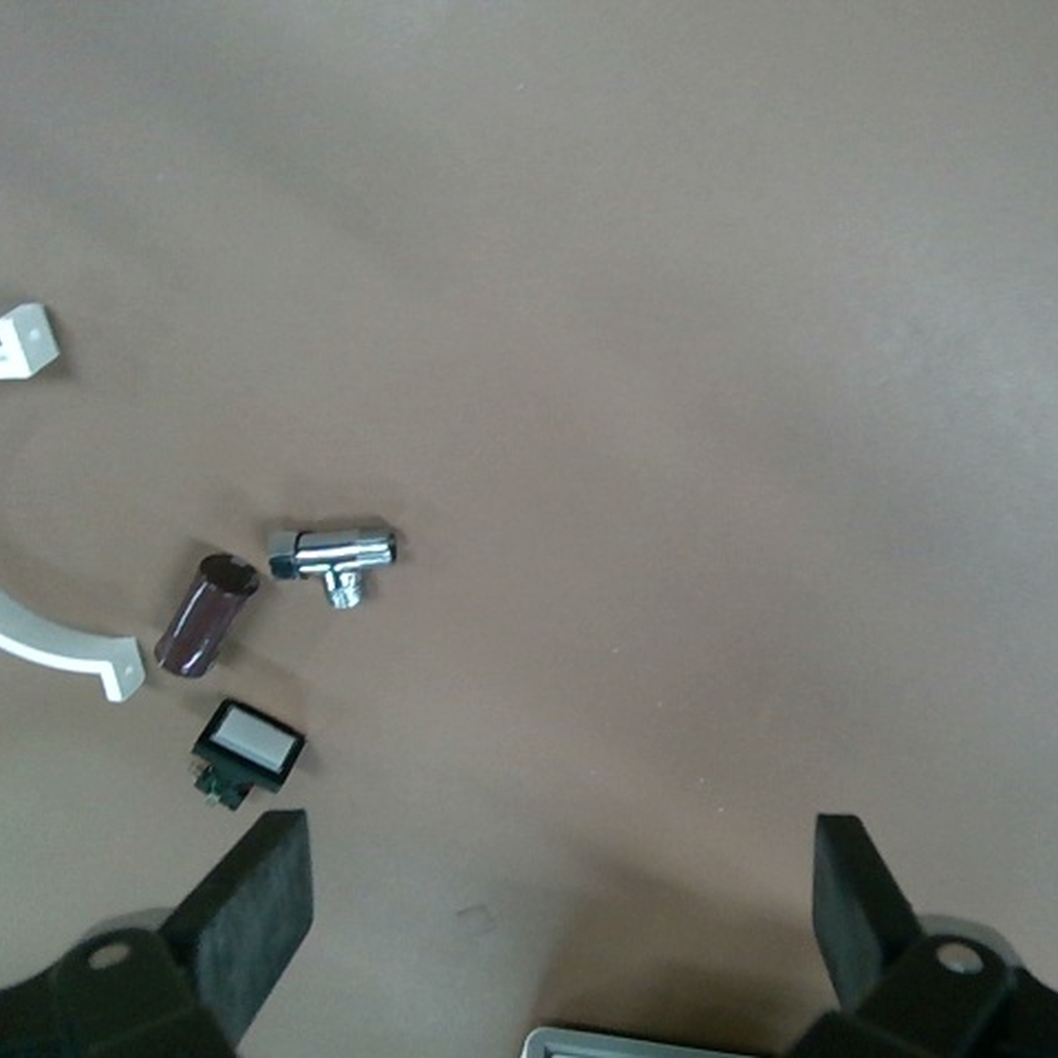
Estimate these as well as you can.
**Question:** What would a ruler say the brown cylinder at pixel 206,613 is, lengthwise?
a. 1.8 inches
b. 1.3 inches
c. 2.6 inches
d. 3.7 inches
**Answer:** c

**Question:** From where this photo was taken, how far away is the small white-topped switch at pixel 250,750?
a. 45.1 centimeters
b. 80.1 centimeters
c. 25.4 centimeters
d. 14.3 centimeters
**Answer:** a

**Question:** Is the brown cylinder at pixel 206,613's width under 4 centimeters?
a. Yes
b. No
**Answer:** a

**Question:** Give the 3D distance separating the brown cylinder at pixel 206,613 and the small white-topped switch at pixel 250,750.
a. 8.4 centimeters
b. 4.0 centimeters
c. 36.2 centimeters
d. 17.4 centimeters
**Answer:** a

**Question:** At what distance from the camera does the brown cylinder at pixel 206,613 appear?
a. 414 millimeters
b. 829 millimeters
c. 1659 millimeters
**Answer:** a

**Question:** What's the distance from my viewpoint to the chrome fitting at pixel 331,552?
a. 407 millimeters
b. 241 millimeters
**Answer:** a

